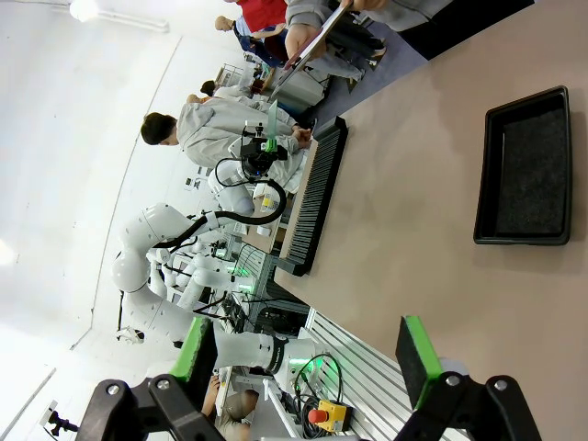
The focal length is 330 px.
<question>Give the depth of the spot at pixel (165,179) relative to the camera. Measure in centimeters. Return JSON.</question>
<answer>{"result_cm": 480.8}</answer>
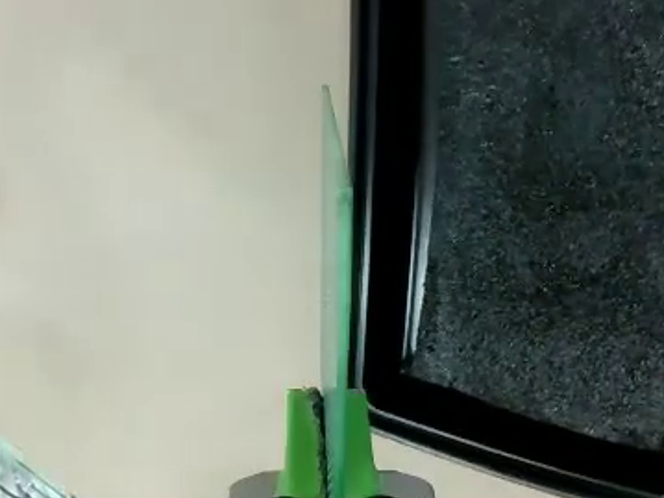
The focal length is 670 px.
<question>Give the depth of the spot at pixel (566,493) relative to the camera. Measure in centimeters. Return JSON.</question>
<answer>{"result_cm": 21.1}</answer>
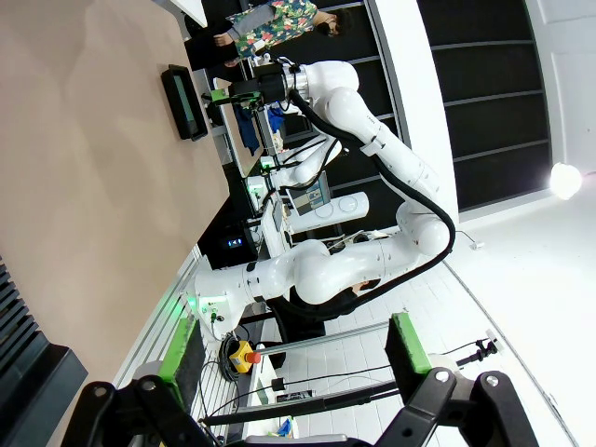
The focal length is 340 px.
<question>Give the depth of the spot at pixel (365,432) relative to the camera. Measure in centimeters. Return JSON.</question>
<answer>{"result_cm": 227.5}</answer>
